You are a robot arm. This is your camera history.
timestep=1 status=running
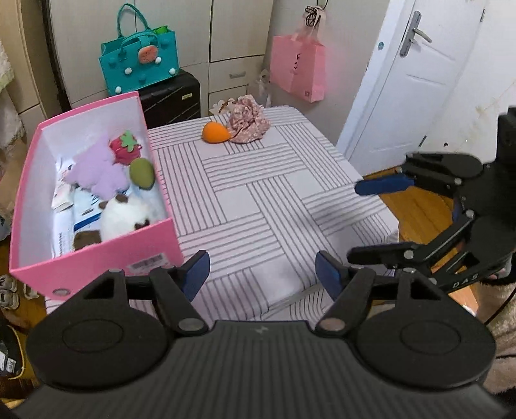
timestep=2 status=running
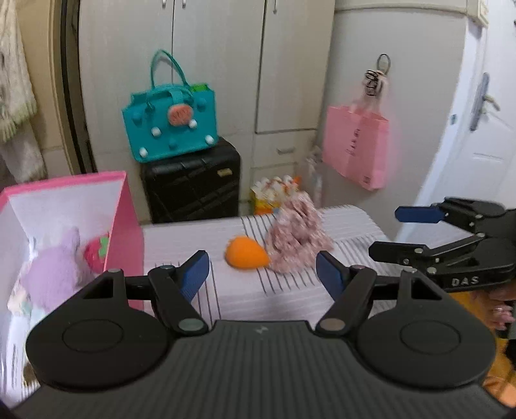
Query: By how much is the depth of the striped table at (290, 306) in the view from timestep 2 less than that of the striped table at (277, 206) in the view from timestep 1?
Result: 0.128 m
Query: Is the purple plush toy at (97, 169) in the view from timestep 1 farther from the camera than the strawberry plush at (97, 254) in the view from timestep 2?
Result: yes
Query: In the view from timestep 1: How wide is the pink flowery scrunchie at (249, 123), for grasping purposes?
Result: 0.072 m
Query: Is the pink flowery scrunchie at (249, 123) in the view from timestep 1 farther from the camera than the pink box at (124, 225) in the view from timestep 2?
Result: yes
